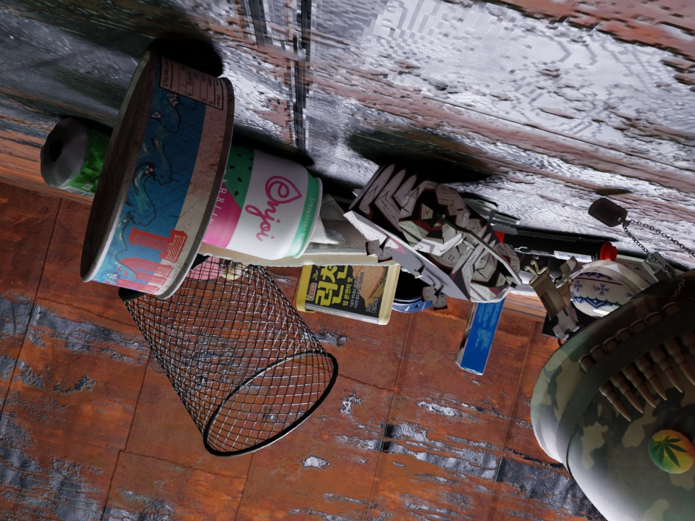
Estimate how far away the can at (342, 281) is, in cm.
77.7
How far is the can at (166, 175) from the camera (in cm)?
36.8
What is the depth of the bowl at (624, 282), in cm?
66.3
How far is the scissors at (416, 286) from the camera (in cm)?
66.3
